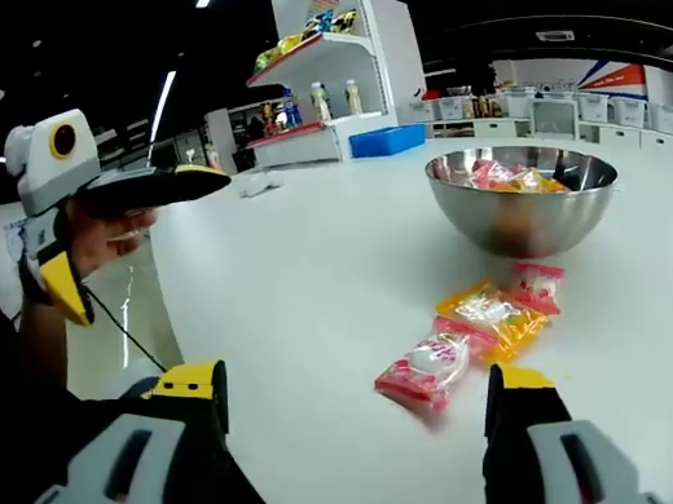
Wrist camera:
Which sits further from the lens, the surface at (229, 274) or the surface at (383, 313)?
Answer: surface at (229, 274)
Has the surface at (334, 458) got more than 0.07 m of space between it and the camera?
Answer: yes
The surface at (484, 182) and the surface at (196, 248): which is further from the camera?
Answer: surface at (196, 248)
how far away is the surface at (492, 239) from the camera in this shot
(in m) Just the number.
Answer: 0.192
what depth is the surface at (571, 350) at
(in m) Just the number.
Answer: 0.121
